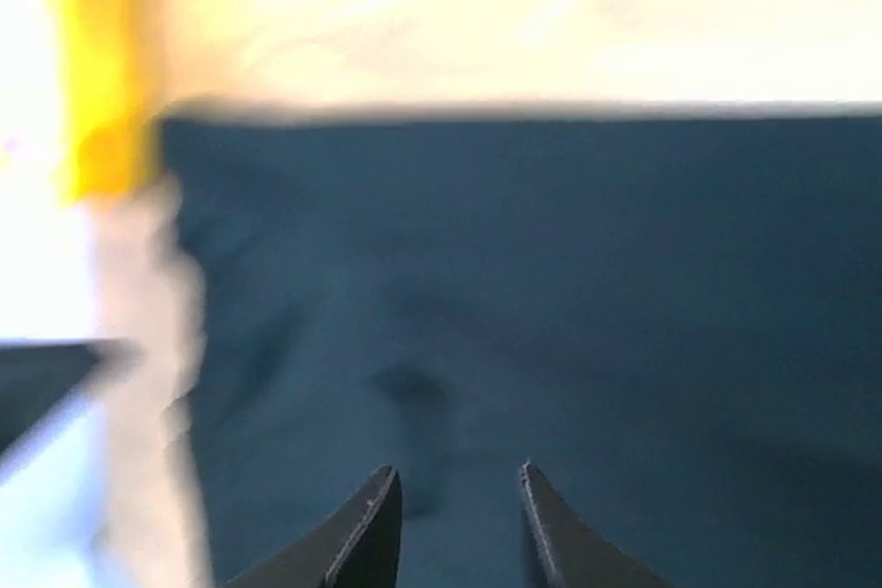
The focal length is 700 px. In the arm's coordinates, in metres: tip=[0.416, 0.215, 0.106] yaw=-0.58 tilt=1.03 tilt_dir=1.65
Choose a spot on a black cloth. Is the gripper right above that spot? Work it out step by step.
Black cloth: at (757, 335)
Spot straight below the gripper: (671, 424)
Error right in the picture ≈ 0.025 m
Error up in the picture ≈ 0.027 m
Picture right, in the arm's axes = (cos(yaw), sin(yaw)) = (cos(-0.58), sin(-0.58)) = (0.836, -0.548)
Picture up, in the arm's axes = (-sin(yaw), cos(yaw)) = (0.548, 0.836)
Move = error right × picture right + error up × picture up = 0.025 × (0.836, -0.548) + 0.027 × (0.548, 0.836) = (0.036, 0.009) m
New position = tip + move = (0.416, 0.215) + (0.036, 0.009) = (0.452, 0.224) m
Distance to move = √(0.036² + 0.009²) = 0.037 m
Lined up (within 0.02 m)? 0.037 ≥ 0.02, so no
